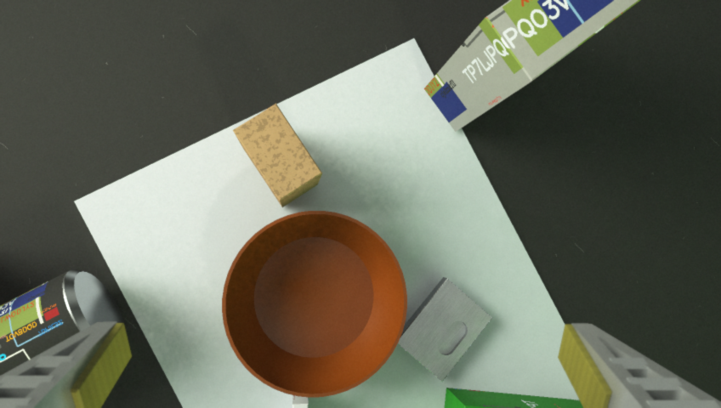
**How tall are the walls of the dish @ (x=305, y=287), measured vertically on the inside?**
about 3.6 cm

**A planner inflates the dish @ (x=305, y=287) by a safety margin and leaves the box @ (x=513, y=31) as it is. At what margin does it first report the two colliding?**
about 11.1 cm

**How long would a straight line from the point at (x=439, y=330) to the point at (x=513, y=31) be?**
about 22.4 cm

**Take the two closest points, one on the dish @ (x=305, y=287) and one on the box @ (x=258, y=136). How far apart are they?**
about 0.9 cm

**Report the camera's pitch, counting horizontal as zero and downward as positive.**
about 82°

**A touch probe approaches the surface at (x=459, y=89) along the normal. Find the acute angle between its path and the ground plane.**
about 0°

